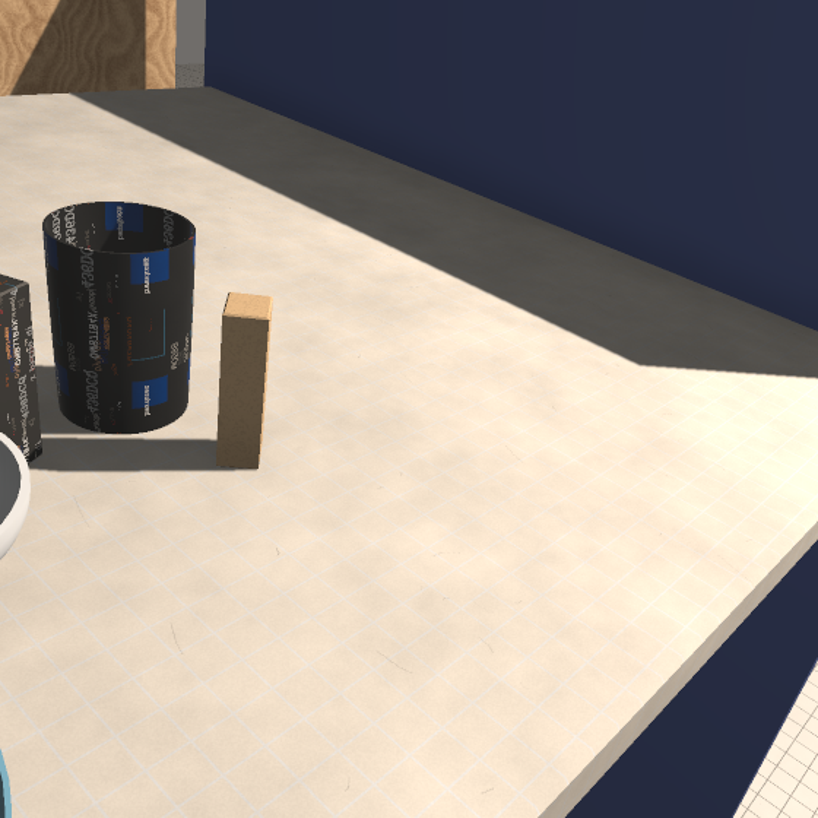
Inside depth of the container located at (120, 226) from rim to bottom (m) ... 0.090
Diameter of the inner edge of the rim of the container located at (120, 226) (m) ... 0.063
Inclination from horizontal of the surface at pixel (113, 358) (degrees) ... 89
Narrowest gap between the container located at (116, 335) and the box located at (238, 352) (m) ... 0.026
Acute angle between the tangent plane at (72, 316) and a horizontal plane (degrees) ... 89
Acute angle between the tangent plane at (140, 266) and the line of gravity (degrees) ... 0
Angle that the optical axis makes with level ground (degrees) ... 30
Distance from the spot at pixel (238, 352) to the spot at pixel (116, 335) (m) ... 0.059
